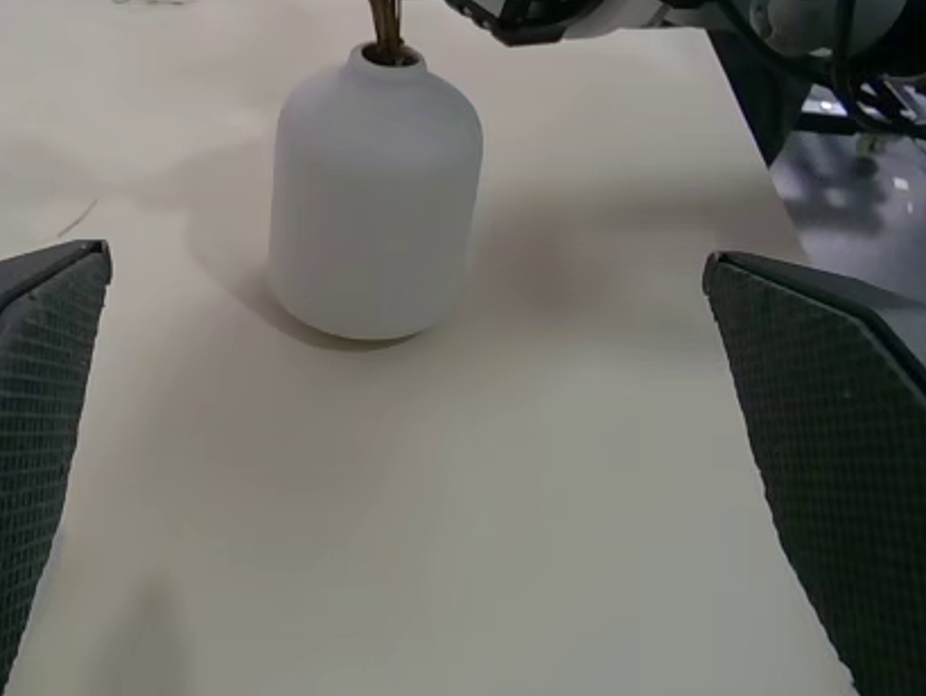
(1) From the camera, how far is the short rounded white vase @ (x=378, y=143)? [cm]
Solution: 27.5 cm
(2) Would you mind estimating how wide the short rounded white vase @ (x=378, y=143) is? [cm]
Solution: 6.6 cm
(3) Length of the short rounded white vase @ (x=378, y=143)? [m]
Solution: 0.094 m
